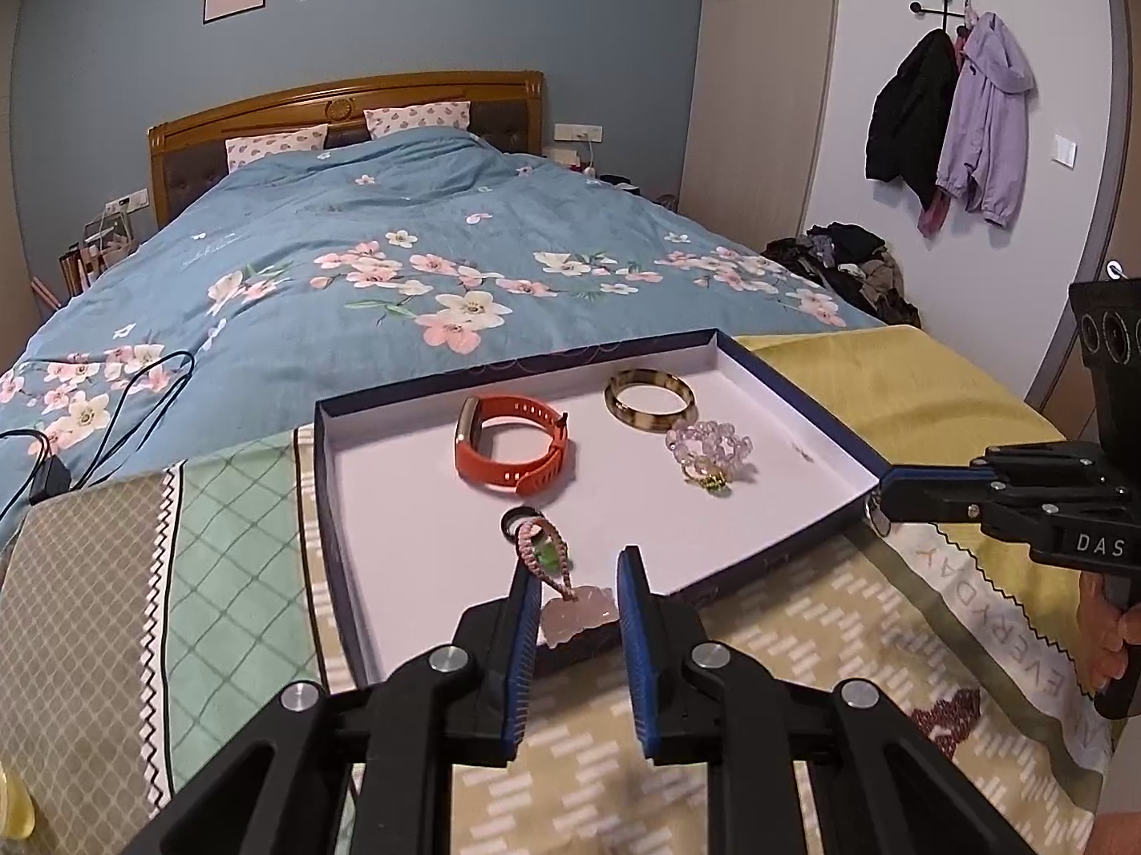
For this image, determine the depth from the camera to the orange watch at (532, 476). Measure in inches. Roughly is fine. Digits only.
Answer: 10
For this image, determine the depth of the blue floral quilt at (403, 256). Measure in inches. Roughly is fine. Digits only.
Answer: 29
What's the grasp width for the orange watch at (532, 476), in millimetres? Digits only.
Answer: 59
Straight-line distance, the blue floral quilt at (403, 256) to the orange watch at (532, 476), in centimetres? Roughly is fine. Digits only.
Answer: 64
